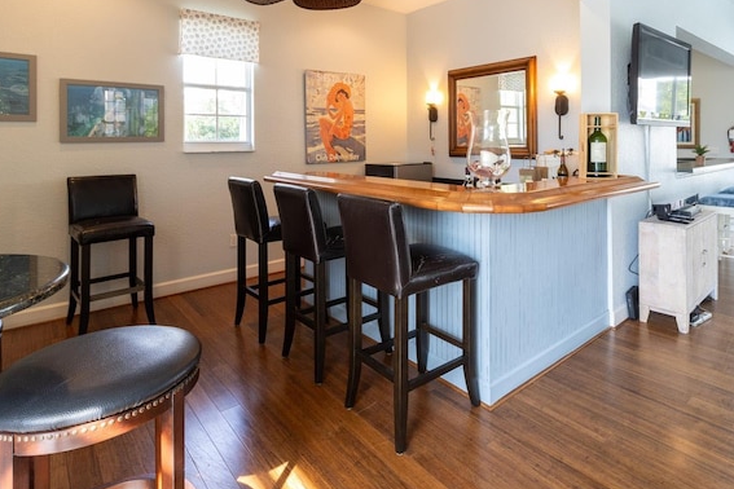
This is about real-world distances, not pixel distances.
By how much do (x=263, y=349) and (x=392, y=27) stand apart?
4.10 metres

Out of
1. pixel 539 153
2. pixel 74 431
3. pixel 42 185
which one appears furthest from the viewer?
pixel 539 153

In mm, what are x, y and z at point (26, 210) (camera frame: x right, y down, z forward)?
(-2392, -242, 3459)

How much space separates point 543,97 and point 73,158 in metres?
3.97

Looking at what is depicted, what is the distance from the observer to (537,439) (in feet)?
6.45

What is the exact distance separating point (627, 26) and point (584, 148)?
36.1 inches

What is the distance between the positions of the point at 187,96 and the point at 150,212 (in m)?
1.04

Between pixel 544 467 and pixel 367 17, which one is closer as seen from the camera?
pixel 544 467

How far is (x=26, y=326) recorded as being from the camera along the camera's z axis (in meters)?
3.50

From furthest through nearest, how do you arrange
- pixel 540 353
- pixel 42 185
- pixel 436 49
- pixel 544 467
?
1. pixel 436 49
2. pixel 42 185
3. pixel 540 353
4. pixel 544 467

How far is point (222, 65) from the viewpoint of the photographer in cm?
426

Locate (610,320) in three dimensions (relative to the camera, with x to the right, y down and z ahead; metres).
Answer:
(1.61, 0.50, 3.11)

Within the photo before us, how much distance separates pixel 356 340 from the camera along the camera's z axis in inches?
87.2

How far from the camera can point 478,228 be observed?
2.18 metres

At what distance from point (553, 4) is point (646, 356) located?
10.4 feet

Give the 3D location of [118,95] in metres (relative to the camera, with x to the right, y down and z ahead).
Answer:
(-1.89, -1.14, 3.72)

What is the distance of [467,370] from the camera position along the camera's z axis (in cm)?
217

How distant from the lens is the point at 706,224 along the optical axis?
10.6ft

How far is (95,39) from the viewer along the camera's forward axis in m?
3.59

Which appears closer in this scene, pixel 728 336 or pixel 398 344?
pixel 398 344

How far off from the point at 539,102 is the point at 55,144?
4025 millimetres

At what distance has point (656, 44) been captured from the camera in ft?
10.3

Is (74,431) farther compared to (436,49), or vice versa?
(436,49)
